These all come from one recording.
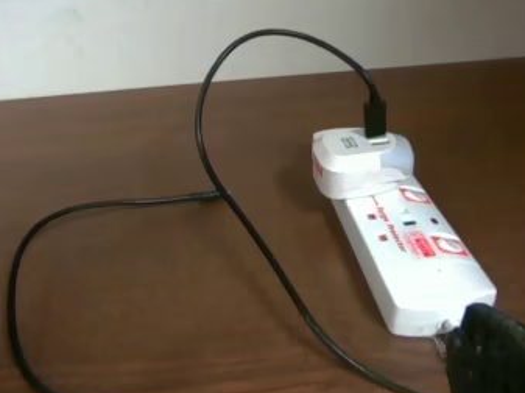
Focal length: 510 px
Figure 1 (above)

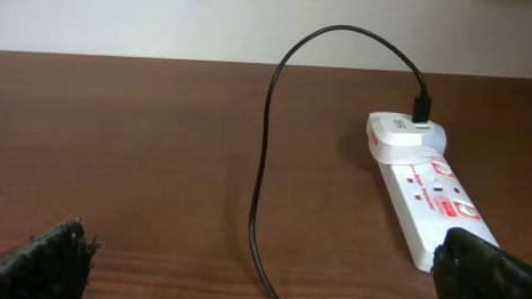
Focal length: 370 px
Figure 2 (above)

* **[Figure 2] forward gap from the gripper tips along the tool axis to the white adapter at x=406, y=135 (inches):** 9.3
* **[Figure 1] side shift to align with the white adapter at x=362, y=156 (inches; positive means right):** +4.0
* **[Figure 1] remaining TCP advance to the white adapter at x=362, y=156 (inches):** 9.9
